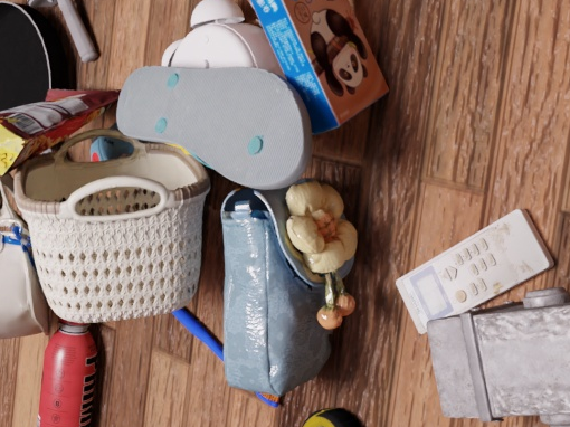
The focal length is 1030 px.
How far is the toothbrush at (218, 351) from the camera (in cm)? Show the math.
Edge pixels: (176, 309), (279, 406)
True size parallel to the image plane ≈ 14.4 cm
Size in pixels = sqrt((279 - 176)^2 + (406 - 309)^2) = 141 px
Depth = focal length * true size / size in pixels = 1030 * 14.4 / 141 = 105.2 cm
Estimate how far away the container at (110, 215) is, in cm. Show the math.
Edge pixels: (11, 194), (208, 194)
True size parallel to the image plane ≈ 19.4 cm
Size in pixels = 208 - 11 = 197 px
Depth = focal length * true size / size in pixels = 1030 * 19.4 / 197 = 101.4 cm
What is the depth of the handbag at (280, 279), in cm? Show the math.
Edge pixels: (275, 189), (276, 396)
True size parallel to the image plane ≈ 18.3 cm
Size in pixels = sqrt((276 - 275)^2 + (396 - 189)^2) = 207 px
Depth = focal length * true size / size in pixels = 1030 * 18.3 / 207 = 91.1 cm
